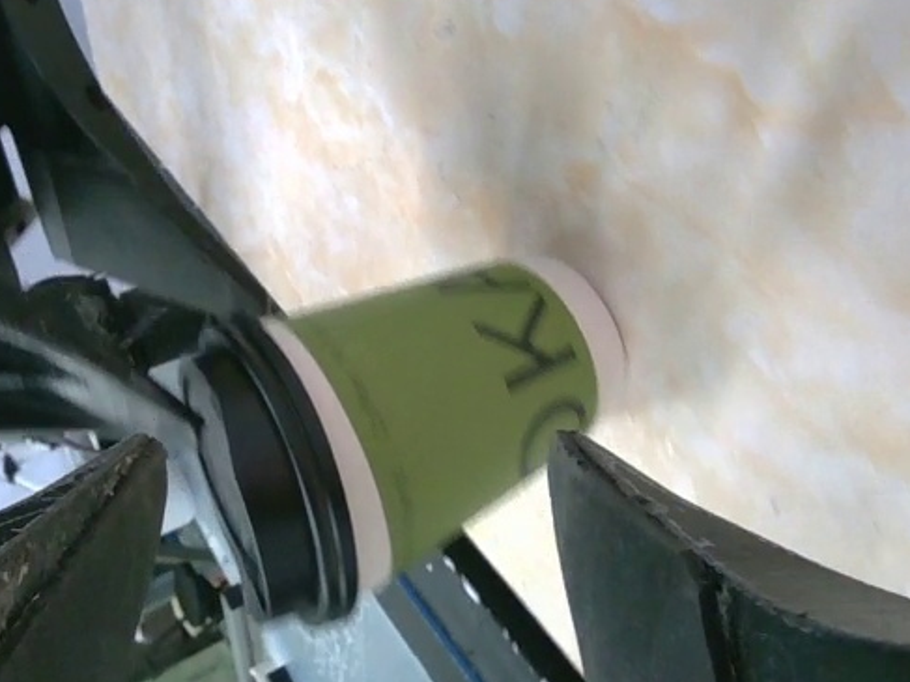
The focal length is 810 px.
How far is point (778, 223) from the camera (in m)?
0.19
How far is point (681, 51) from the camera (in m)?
0.19
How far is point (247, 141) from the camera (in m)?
0.46
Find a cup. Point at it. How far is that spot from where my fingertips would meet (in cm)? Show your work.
Where the fingertips would meet: pixel (356, 448), depth ≈ 14.9 cm
Cup: pixel (385, 404), depth ≈ 20.0 cm
Forward = object depth - fingertip depth = 20.0 - 14.9 = 5.1 cm
Right of the fingertips ≈ 0.6 cm
Down from the fingertips ≈ -0.4 cm
Total distance = √(forward² + right² + down²) = √(5.1² + 0.6² + (-0.4)²) = 5.2 cm
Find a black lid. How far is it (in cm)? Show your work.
Location: (270, 469)
Opposite edges: (224, 328), (320, 621)
Apparent size = √((320 - 224)² + (621 - 328)²) = 308 px
Real size ≈ 7.8 cm
Distance = focal length × real size / apparent size = 810 × 7.8 / 308 = 20.5 cm
